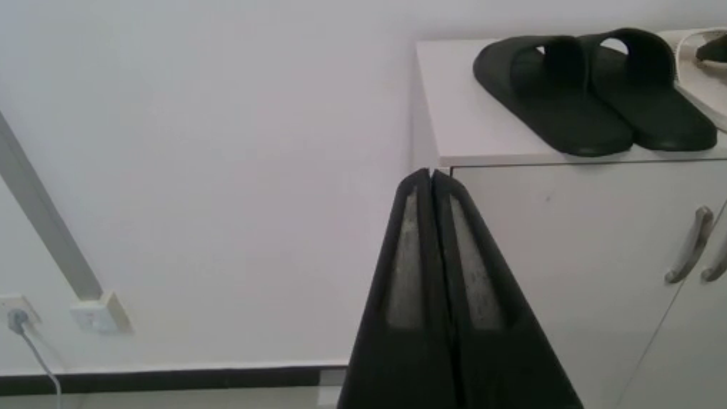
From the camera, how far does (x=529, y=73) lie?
1.133ft

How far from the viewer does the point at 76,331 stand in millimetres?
740

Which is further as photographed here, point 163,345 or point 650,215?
point 163,345

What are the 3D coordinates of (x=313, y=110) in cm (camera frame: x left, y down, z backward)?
(5.5, -10.4, -52.3)

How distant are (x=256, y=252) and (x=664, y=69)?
51.0 cm

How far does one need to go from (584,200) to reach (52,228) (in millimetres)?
625

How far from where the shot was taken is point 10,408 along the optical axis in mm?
820

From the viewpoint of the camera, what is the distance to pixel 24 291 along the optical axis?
690 millimetres

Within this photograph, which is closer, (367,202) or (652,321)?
(652,321)

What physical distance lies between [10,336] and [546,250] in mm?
817

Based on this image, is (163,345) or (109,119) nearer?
(109,119)

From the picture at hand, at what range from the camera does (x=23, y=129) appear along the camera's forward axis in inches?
21.27

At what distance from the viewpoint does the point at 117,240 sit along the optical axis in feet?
2.076

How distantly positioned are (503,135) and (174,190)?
0.430m

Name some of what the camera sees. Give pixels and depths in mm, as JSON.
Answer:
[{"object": "cabinet", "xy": [564, 272], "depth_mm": 351}]

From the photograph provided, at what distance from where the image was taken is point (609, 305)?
0.378 metres

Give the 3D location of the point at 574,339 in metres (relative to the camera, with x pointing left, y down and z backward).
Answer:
(-0.191, 0.122, -0.407)

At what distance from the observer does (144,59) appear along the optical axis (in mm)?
492
